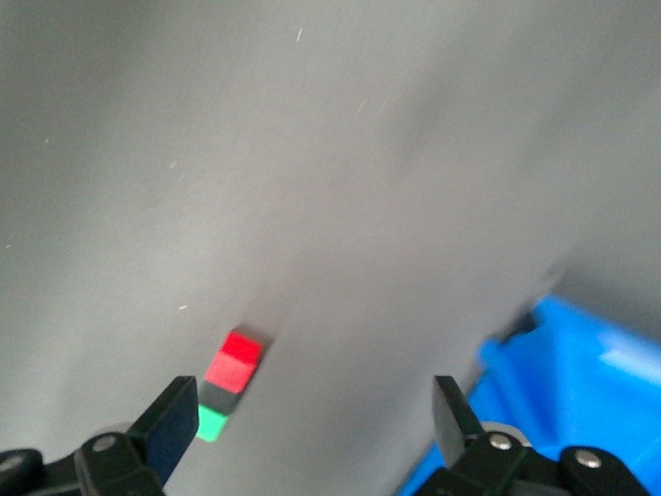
Can you see whether the point at (311,154) or the point at (367,361) is farther from the camera?
Answer: The point at (367,361)
What is the direct line distance between the point at (324,267) and the red cube located at (235,362)?
Answer: 118 mm
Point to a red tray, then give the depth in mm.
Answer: Not in frame
